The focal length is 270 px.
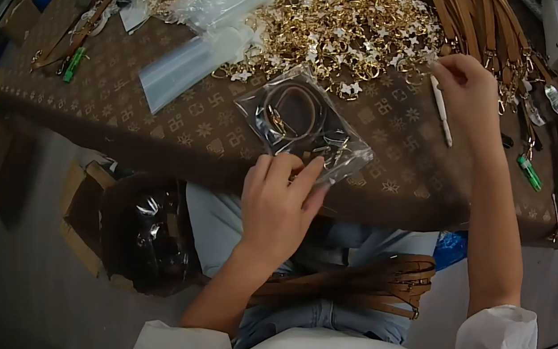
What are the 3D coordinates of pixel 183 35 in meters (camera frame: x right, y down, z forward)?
(-0.173, -0.226, 0.403)

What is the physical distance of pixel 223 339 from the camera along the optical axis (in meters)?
0.280

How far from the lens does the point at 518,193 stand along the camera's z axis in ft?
1.042

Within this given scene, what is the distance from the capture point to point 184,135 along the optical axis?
35.8 cm

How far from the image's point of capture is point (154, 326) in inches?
10.12

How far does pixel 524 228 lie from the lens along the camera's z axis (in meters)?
0.310

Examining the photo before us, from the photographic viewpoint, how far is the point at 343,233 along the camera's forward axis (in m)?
0.703

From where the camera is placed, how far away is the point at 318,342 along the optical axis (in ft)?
0.806

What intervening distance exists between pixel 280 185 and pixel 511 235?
271mm

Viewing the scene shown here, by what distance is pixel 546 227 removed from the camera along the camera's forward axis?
302 mm

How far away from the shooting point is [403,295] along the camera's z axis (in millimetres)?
446

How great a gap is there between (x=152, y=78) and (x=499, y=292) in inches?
22.37

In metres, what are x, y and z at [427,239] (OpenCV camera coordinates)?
(0.297, 0.139, 0.490)

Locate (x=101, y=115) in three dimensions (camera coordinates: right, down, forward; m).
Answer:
(-0.295, -0.085, 0.370)

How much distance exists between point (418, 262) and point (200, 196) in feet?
1.485
